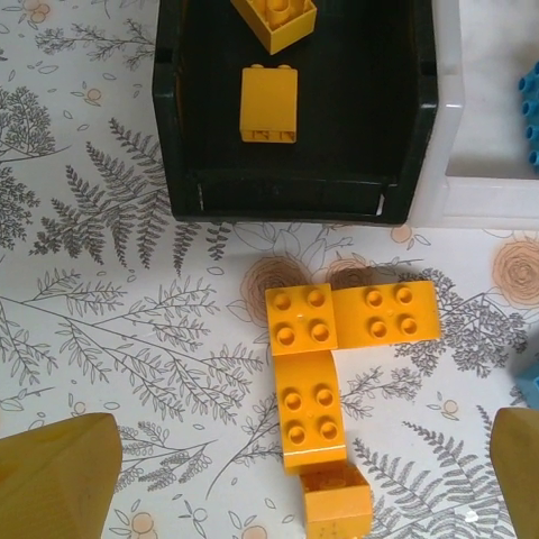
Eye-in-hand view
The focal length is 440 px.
Input: Tell me the width of the orange-yellow lego at [268, 90] in the real world.
Output: About 3.1 cm
